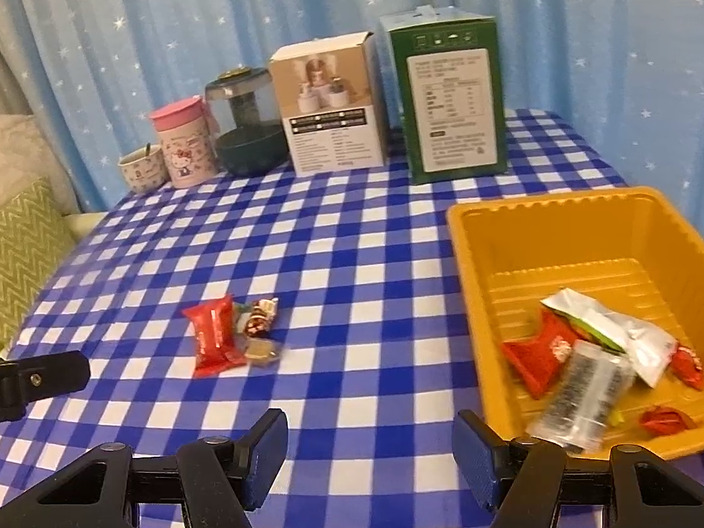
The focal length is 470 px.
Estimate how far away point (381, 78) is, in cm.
63.5
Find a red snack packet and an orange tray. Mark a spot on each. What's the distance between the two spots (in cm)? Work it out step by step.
Red snack packet: pixel (212, 318), depth ≈ 39.8 cm
Orange tray: pixel (622, 245), depth ≈ 40.9 cm
Difference across the image ≈ 39.2 cm
Depth difference = 40.9 - 39.8 = 1.1 cm
Distance = √(difference across the image² + depth difference²) = √(39.2² + 1.1²) = 39.2 cm
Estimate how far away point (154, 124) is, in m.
0.685
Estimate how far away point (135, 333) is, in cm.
45.8
